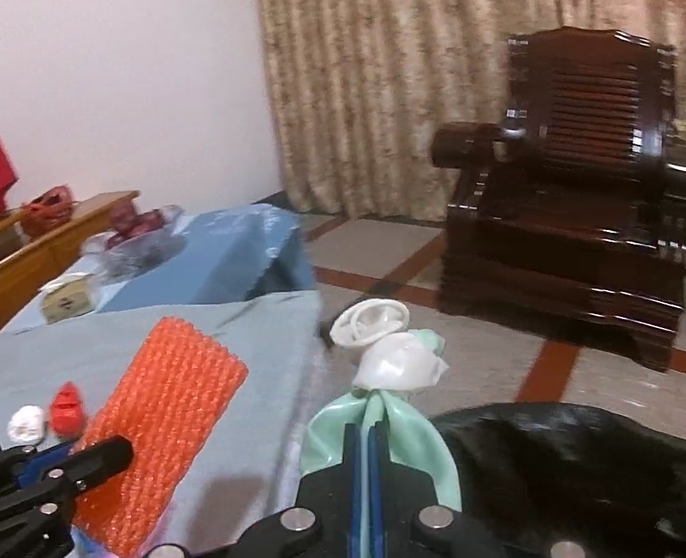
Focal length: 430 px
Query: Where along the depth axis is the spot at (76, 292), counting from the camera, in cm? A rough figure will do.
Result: approx. 72 centimetres
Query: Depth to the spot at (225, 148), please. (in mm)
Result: approx. 2388 millimetres
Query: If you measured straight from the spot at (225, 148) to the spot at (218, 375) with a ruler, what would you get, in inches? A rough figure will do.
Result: approx. 95 inches
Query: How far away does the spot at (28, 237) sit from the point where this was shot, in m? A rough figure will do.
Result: approx. 1.35 metres
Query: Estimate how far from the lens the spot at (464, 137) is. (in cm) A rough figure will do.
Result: approx. 119 centimetres
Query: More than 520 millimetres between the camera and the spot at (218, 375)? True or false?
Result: false
